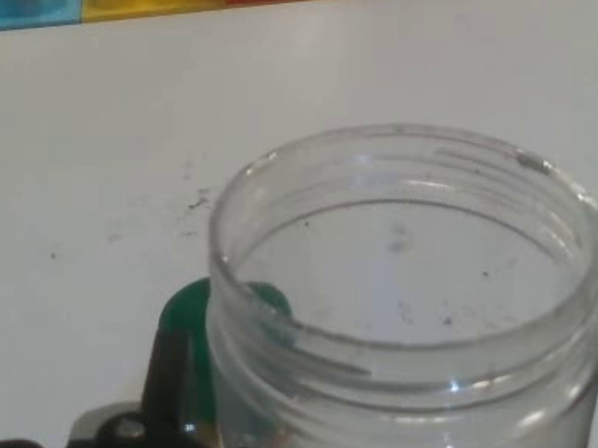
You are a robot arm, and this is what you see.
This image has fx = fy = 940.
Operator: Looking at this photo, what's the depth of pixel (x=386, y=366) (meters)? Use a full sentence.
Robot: Along the camera's viewing axis, pixel (x=386, y=366) is 0.128 m out.
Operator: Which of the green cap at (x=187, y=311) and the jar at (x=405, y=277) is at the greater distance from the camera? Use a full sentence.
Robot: Looking at the green cap at (x=187, y=311) and the jar at (x=405, y=277), the one further back is the green cap.
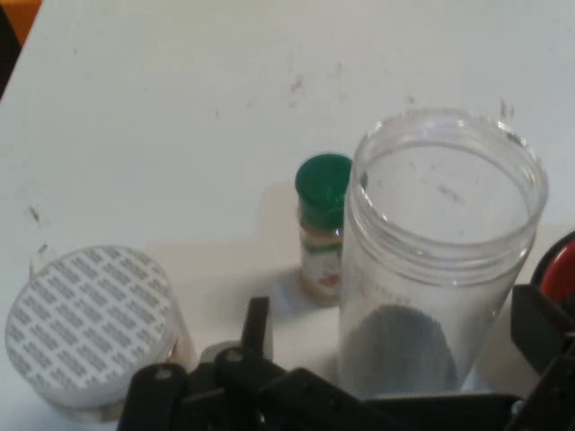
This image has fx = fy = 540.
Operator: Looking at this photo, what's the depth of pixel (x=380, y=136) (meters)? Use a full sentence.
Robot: Along the camera's viewing axis, pixel (x=380, y=136) is 0.192 m out.
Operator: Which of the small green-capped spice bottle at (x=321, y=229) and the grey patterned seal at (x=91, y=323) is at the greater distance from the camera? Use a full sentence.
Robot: Looking at the small green-capped spice bottle at (x=321, y=229) and the grey patterned seal at (x=91, y=323), the one further back is the small green-capped spice bottle.
